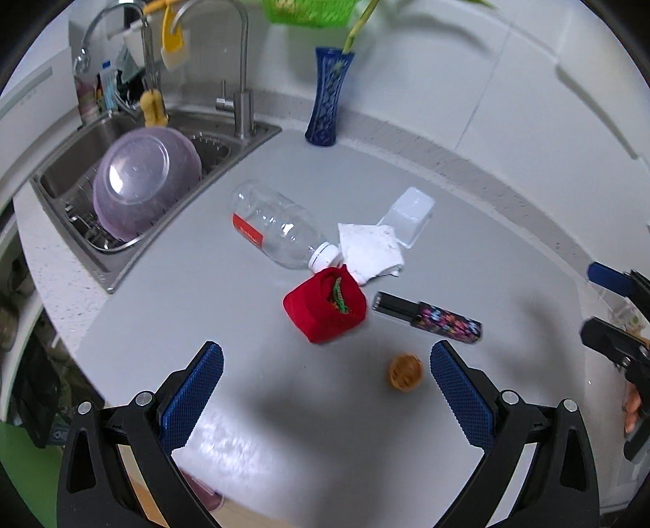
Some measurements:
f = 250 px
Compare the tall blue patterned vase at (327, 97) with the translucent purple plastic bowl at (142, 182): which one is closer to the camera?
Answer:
the translucent purple plastic bowl
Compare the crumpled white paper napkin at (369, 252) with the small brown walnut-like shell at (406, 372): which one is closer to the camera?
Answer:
the small brown walnut-like shell
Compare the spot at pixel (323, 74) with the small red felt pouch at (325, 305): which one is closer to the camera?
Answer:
the small red felt pouch at (325, 305)
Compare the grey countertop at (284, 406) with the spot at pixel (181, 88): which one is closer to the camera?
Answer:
the grey countertop at (284, 406)
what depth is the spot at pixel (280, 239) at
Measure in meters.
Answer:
0.230 m
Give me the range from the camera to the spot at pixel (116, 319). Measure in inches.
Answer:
7.5 in
